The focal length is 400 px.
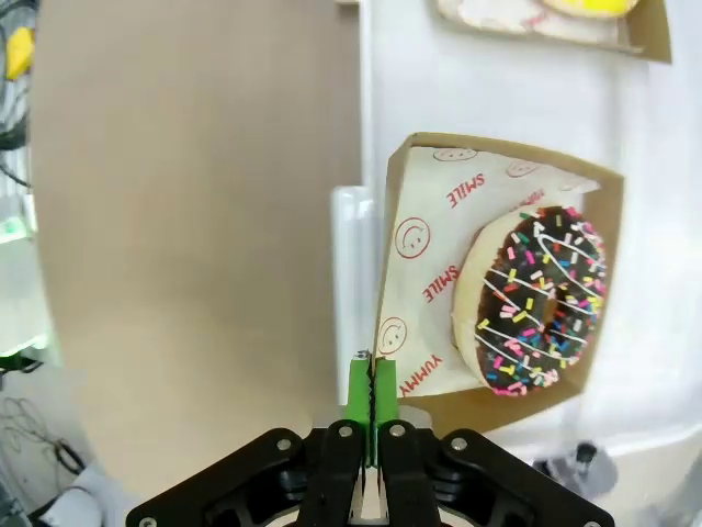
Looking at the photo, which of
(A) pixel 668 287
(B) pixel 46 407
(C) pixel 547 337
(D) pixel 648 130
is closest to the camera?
(C) pixel 547 337

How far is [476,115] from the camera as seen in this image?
0.637 feet

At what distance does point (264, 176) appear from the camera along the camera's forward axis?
8.76 inches

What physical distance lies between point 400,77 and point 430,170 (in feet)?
0.219

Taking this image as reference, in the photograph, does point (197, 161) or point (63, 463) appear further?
point (63, 463)

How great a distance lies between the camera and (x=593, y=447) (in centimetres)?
19.8

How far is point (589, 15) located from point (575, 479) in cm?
26.8

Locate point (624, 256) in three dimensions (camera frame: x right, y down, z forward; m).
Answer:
(0.169, -0.010, 0.206)

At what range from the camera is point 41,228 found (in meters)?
0.248

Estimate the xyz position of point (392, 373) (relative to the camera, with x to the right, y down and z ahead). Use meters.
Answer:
(0.013, 0.034, 0.129)

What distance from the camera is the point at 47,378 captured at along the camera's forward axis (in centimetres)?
143.6

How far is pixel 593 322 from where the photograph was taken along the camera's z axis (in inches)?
6.37

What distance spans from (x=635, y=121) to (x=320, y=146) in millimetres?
192

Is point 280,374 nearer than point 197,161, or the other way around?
point 197,161

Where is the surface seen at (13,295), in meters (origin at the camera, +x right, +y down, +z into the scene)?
(-0.393, 0.027, 0.342)

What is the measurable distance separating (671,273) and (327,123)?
0.244m

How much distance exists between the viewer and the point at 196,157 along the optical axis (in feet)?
0.732

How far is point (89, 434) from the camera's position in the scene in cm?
30.3

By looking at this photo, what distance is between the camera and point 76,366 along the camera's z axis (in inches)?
11.03

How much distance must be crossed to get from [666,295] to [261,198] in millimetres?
274

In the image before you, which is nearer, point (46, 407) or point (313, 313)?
point (313, 313)

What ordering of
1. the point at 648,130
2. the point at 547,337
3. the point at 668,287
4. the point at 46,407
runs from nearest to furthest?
the point at 547,337, the point at 648,130, the point at 668,287, the point at 46,407

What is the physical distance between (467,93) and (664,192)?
0.471 feet
